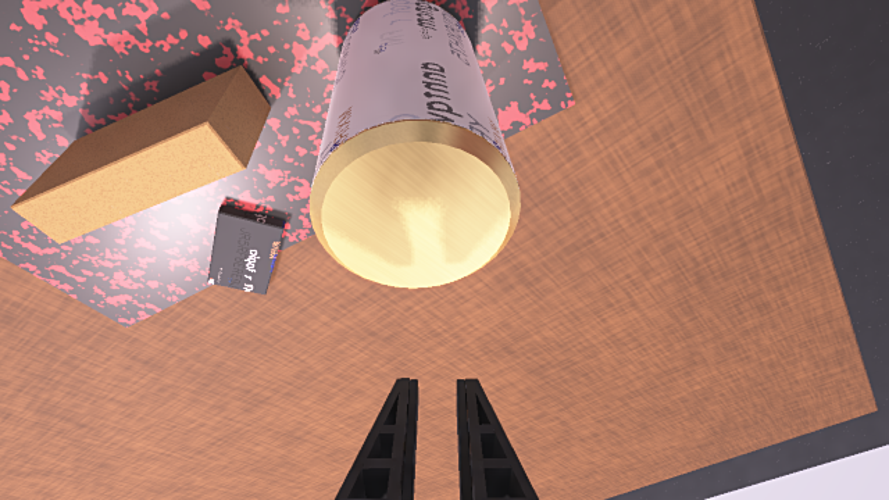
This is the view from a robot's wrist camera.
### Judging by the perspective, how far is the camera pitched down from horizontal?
47 degrees.

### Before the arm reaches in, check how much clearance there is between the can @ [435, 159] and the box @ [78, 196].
41 millimetres.

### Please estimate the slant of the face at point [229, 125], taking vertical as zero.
0 degrees.

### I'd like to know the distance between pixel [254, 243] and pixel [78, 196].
101 millimetres.

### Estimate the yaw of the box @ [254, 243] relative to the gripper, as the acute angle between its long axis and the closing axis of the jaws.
67 degrees.

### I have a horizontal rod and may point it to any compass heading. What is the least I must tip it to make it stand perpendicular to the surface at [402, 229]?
90 degrees.

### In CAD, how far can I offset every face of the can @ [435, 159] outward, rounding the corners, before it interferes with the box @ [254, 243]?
91 millimetres.

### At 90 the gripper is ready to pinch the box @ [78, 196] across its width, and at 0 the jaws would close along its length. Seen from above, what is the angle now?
22 degrees.

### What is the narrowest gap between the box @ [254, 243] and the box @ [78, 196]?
40 millimetres.

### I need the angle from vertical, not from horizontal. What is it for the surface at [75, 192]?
90 degrees.

